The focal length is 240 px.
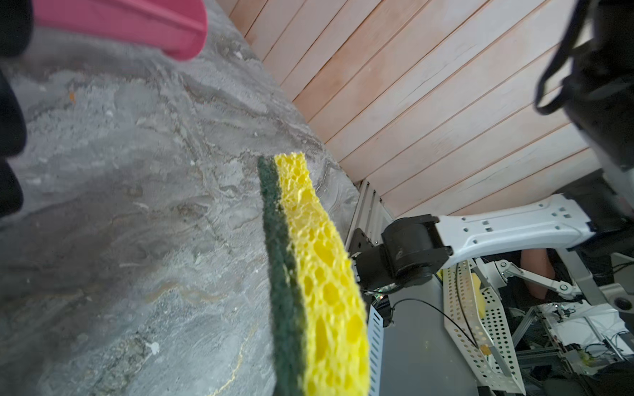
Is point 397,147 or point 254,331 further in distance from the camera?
point 397,147

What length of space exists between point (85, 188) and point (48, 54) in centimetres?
13.7

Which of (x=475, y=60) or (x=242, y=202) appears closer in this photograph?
(x=242, y=202)

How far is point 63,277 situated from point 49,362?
0.049 metres

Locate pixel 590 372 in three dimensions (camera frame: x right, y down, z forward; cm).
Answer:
(199.5, 119.5, 176.8)

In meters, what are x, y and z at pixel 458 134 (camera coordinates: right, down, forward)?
(0.325, -0.136, 0.565)

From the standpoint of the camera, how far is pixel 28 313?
0.471 ft

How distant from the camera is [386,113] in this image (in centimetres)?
58.7

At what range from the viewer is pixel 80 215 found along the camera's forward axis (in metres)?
0.184

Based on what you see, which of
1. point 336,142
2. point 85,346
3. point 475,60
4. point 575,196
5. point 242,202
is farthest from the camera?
point 336,142

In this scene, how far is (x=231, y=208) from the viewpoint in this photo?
0.293 meters

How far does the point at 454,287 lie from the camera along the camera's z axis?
25.49 inches

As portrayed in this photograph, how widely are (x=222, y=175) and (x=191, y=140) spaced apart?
55mm

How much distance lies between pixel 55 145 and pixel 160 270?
0.422 feet

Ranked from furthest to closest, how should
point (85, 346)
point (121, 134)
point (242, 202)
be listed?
1. point (242, 202)
2. point (121, 134)
3. point (85, 346)

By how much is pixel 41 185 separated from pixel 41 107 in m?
0.073

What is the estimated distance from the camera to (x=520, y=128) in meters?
0.528

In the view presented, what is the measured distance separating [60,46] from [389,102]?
547mm

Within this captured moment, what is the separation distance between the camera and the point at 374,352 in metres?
0.360

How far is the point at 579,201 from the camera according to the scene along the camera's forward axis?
346mm

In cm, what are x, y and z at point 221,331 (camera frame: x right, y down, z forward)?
(-9.0, 11.8, 22.0)

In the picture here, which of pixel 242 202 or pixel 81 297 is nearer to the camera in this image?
pixel 81 297

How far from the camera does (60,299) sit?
15.6 cm
